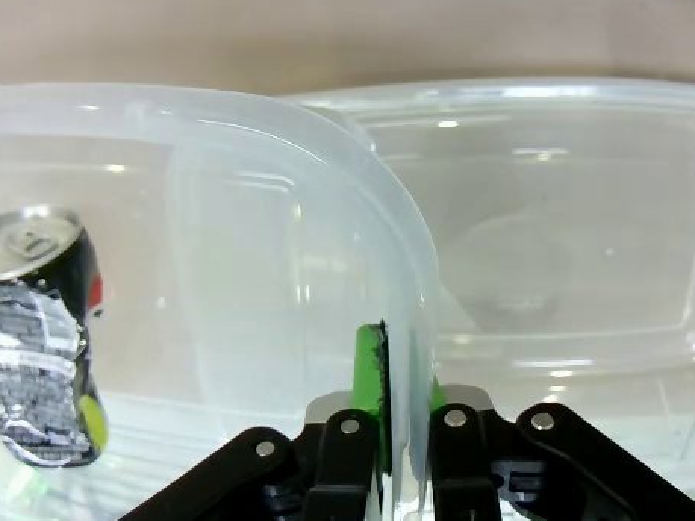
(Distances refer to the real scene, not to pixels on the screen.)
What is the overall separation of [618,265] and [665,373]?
9.5 centimetres

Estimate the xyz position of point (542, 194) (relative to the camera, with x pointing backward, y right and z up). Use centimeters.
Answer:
(-30.0, 11.2, 3.7)

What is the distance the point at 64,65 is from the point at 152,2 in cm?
7.8

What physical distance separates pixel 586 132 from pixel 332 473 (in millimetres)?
256

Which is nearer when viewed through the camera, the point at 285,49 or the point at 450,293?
the point at 285,49

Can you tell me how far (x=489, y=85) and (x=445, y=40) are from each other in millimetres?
34

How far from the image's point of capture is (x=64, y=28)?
30.6 centimetres

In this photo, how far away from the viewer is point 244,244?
30.8cm

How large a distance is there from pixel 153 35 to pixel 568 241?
0.278 m

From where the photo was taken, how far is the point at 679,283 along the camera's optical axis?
1.003 ft

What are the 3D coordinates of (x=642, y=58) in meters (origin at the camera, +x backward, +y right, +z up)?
(-0.260, 0.163, 0.111)

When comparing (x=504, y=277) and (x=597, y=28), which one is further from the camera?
(x=504, y=277)

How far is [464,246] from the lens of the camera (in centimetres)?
31.9

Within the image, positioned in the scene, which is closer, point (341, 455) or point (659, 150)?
point (341, 455)

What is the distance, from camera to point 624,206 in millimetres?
294

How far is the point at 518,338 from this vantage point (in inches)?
13.26

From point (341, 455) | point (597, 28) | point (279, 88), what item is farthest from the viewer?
point (279, 88)

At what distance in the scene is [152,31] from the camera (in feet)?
0.981

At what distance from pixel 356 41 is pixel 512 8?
0.087 meters

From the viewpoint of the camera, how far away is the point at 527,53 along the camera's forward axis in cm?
27.1

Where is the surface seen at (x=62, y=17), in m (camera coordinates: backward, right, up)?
(-0.303, -0.189, 0.156)

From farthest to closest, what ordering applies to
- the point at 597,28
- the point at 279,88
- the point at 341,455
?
the point at 279,88
the point at 597,28
the point at 341,455

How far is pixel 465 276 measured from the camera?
0.326m
